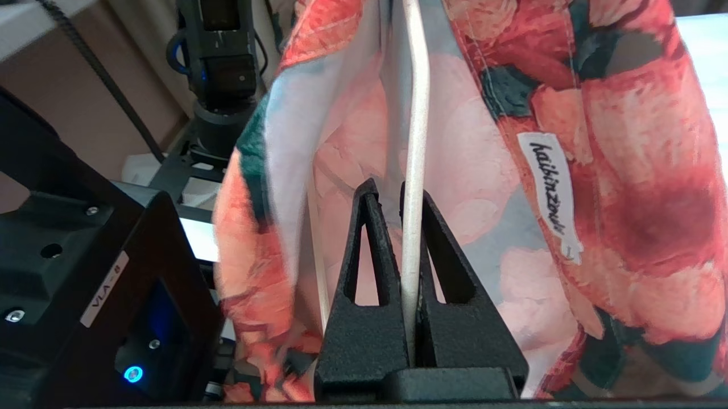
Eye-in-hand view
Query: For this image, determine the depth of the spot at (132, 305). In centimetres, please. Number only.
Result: 22.7
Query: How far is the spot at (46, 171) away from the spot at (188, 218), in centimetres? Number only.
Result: 30.6
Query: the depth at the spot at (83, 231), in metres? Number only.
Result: 0.191
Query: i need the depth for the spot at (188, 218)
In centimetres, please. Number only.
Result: 48.6
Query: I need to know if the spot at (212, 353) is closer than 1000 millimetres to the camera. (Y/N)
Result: Y
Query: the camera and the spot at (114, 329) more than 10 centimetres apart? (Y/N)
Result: Y
